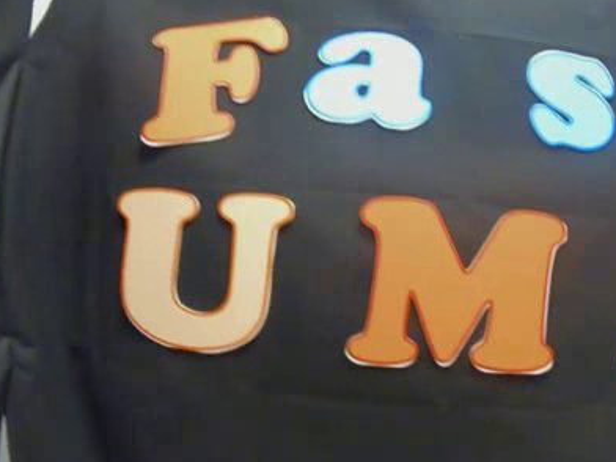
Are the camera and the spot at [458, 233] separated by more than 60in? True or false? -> false
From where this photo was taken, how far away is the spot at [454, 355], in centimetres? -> 80.8cm
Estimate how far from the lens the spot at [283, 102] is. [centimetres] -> 90.1cm
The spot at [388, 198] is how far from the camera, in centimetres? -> 85.8cm
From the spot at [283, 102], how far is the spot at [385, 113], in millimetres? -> 188mm
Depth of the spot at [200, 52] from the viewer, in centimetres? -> 91.8cm
